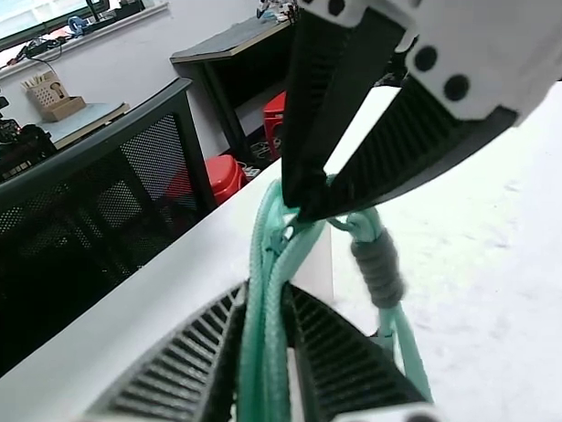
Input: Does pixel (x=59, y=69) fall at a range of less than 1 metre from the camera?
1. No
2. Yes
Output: 1
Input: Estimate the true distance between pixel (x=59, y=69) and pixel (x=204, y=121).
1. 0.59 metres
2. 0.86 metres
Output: 2
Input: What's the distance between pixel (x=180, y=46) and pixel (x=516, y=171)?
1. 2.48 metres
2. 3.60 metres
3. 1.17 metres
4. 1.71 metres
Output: 1
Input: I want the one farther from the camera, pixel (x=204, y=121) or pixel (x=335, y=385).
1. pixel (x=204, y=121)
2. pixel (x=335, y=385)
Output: 1
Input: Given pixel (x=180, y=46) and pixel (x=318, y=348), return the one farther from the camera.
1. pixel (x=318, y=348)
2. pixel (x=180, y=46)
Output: 2
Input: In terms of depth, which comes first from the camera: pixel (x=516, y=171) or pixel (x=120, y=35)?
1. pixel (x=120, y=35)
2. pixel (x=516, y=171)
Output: 2
